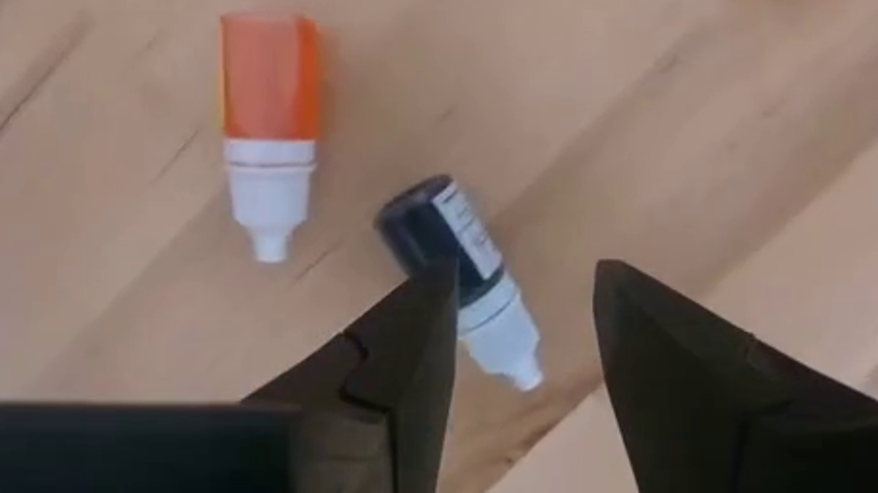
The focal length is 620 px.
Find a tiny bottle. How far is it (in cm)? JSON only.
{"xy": [269, 43], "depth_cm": 11.4}
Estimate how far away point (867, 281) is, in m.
0.146
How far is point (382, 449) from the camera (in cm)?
5.7
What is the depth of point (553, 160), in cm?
13.8
